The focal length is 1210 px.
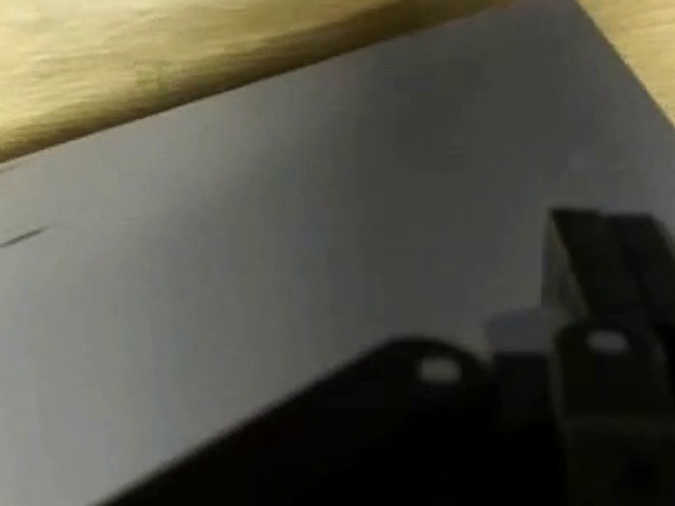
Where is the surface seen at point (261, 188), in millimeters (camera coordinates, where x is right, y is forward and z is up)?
(-25, 405, 22)

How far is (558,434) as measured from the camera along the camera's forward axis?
0.343 feet

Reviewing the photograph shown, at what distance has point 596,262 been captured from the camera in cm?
14.9

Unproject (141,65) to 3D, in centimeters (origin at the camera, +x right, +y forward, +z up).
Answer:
(-8.1, 49.9, 7.8)

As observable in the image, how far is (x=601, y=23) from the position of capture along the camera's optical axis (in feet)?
1.733

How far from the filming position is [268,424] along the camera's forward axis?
11.3cm

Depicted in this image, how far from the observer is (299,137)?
0.426 meters

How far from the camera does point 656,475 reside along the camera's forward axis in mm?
98

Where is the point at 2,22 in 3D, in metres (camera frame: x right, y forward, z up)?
(-0.133, 0.479, 0.092)

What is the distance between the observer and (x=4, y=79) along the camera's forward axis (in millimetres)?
493

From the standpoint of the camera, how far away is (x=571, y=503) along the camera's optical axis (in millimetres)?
95

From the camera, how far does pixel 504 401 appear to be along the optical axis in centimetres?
12.6
